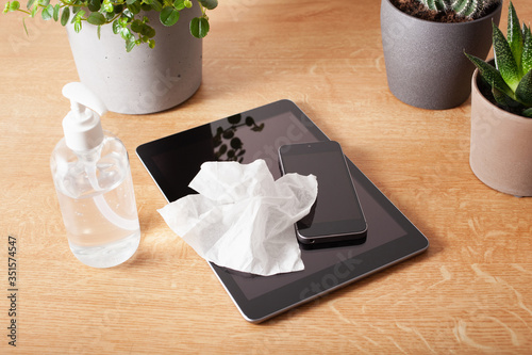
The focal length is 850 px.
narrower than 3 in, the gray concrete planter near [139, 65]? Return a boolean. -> False
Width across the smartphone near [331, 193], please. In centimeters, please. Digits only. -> 6.4
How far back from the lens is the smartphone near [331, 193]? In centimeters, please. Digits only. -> 79.1
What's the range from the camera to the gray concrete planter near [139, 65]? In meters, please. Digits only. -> 0.863
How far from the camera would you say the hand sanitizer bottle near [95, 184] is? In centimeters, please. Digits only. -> 73.0
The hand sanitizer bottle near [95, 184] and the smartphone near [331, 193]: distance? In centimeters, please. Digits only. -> 21.7
